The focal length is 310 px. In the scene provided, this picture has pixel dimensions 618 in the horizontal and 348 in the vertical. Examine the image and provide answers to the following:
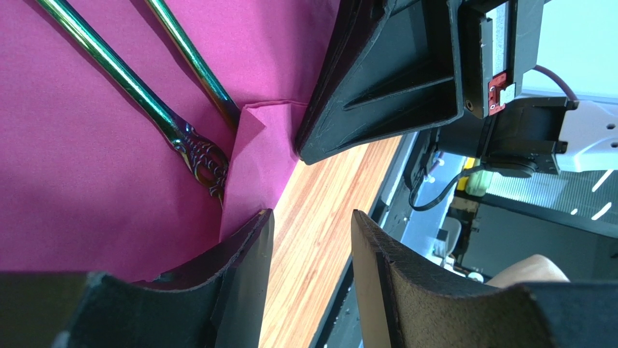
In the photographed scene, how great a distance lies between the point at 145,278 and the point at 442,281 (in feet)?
0.32

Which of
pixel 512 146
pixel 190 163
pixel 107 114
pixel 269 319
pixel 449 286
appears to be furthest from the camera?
pixel 512 146

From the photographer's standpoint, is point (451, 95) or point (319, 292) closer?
point (451, 95)

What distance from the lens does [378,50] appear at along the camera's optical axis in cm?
12.9

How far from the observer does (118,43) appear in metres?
0.08

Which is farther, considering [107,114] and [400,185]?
[400,185]

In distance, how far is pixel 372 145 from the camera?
0.889 feet

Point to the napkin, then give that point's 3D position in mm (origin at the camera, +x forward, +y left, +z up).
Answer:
(87,181), at (86, 63, -1)

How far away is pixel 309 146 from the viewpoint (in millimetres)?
156

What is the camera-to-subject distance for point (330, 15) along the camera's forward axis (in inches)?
6.44

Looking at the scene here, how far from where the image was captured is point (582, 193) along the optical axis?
3.72 meters

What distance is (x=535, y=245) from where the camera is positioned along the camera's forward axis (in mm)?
3637

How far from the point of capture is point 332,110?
14.4cm

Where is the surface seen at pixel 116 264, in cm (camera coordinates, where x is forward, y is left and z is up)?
(10.0, 6.3, -2.8)

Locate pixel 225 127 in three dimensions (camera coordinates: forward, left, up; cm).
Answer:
(12.3, 3.5, 2.0)

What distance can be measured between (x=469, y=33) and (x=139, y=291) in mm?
127

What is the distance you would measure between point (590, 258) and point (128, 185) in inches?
183.15

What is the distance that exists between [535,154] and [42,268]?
1.285 ft
